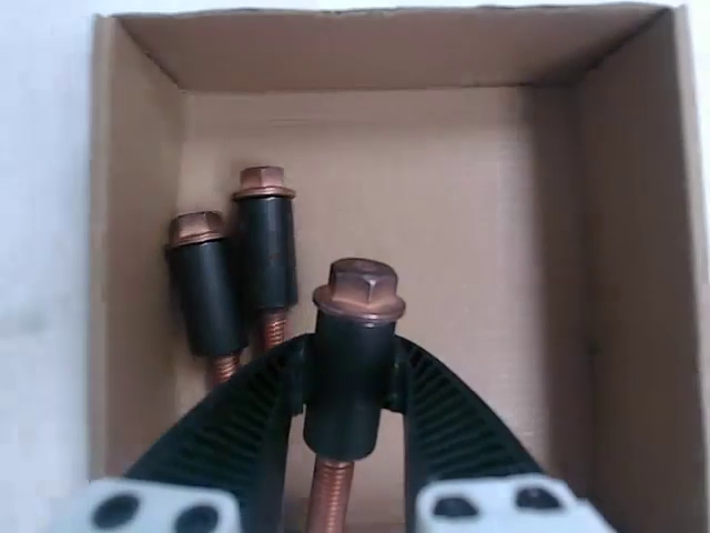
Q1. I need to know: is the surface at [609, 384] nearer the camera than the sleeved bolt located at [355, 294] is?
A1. No

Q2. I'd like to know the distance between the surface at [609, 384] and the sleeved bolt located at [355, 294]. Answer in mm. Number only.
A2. 110

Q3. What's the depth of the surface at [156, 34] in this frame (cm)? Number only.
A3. 14.6

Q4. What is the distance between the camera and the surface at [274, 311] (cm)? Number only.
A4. 16.9

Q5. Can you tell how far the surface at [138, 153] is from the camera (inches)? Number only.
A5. 5.9

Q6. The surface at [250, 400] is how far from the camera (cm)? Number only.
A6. 10.6

